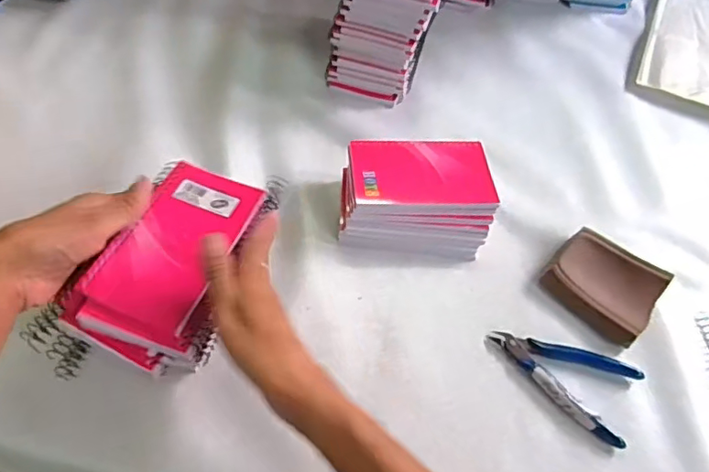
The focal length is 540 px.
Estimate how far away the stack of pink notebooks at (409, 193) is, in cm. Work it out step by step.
Edge pixels: (341, 200), (499, 200)
Physical size across the view ≈ 15.1 cm
Apparent size = 499 − 341 = 158 px
Distance = focal length × physical size ÷ apparent size = 540 × 15.1 ÷ 158 = 51.6 cm
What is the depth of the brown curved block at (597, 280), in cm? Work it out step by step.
Edge pixels: (549, 259), (652, 315)
Physical size across the view ≈ 10.4 cm
Apparent size = √((652 − 549)² + (315 − 259)²) = 117 px
Distance = focal length × physical size ÷ apparent size = 540 × 10.4 ÷ 117 = 48.0 cm
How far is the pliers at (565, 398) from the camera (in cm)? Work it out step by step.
Edge pixels: (493, 331), (618, 450)
Physical size across the view ≈ 14.0 cm
Apparent size = √((618 − 493)² + (450 − 331)²) = 173 px
Distance = focal length × physical size ÷ apparent size = 540 × 14.0 ÷ 173 = 43.7 cm
